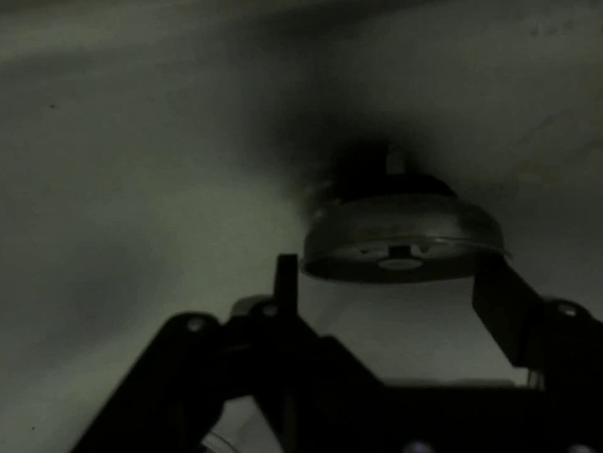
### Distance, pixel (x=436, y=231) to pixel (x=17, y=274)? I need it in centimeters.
19.5 centimeters

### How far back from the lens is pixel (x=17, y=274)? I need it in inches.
8.7 inches

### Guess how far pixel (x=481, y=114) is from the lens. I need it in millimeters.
195 millimeters

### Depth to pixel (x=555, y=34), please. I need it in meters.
0.182 meters

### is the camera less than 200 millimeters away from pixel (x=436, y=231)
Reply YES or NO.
YES

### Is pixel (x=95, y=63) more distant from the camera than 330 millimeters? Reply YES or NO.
NO

